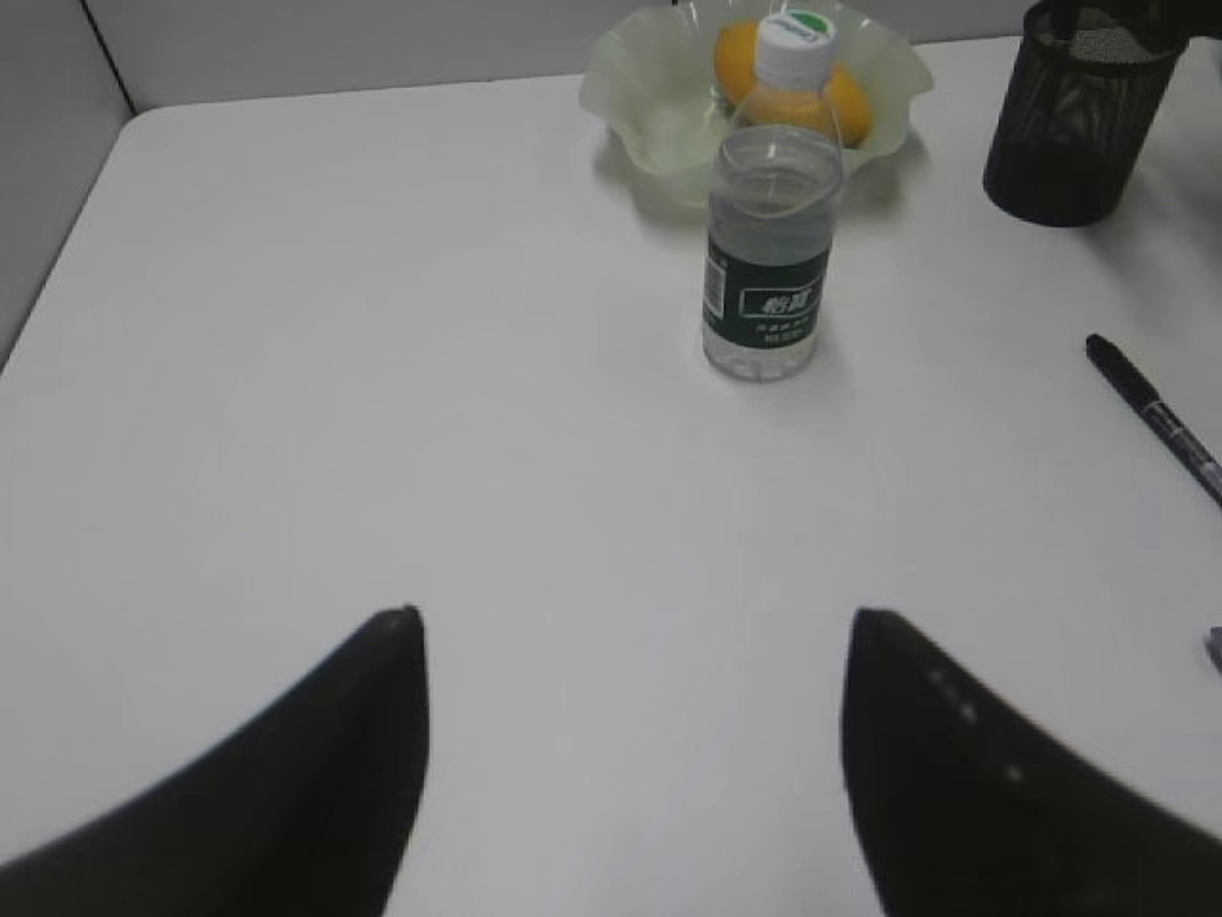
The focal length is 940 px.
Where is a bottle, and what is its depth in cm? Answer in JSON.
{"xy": [778, 172], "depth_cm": 39.5}
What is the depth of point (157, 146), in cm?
64.6
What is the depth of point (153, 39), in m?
0.644
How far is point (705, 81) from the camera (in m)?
0.641
